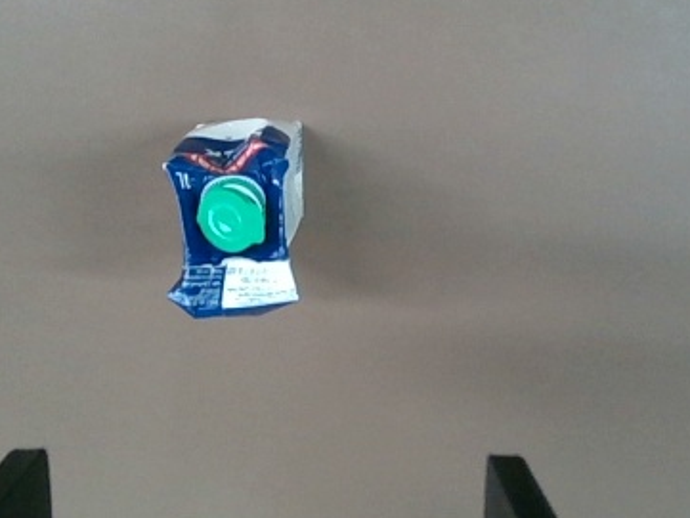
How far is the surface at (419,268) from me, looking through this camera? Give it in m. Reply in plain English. In camera coordinates, the surface at (419,268) has a depth of 0.56 metres.
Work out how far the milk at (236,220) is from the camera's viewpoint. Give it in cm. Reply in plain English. Along the camera's viewing axis, the milk at (236,220) is 34 centimetres out.
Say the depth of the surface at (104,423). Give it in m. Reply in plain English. The z-distance from the camera to the surface at (104,423) is 0.58 metres.
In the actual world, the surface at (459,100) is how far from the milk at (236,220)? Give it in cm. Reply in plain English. The real-world distance between the surface at (459,100) and the milk at (236,220) is approximately 25 centimetres.
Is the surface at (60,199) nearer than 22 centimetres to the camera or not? no
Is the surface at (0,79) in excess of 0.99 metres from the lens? no
